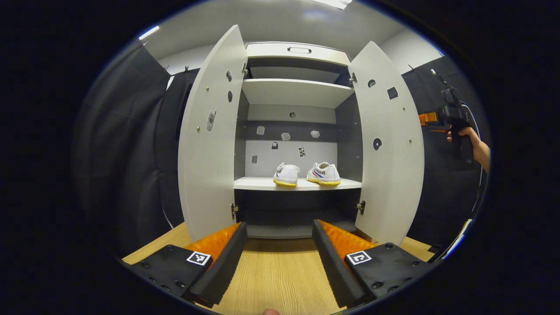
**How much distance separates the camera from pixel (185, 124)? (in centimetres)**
18.7

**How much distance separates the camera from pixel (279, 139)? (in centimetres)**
73.0

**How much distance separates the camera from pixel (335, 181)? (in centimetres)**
40.7

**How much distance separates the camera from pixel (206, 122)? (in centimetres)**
25.3

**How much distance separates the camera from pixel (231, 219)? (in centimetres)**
40.4

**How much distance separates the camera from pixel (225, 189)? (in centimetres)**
37.1

